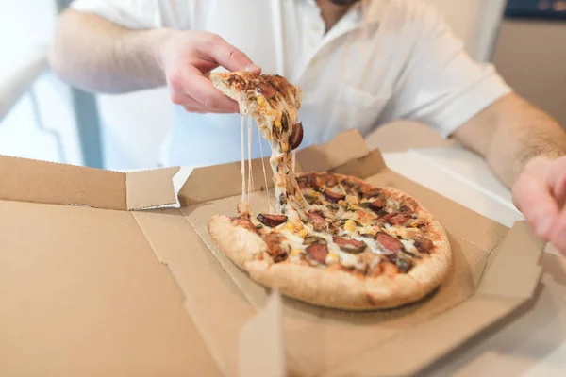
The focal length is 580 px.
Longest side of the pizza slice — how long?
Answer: about 7.7 inches
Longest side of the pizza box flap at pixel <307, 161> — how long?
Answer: about 12.3 inches
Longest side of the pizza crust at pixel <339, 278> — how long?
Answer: about 9.6 inches
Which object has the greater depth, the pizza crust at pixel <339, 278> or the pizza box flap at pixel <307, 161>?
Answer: the pizza box flap
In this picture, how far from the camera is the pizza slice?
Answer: about 28.9 inches
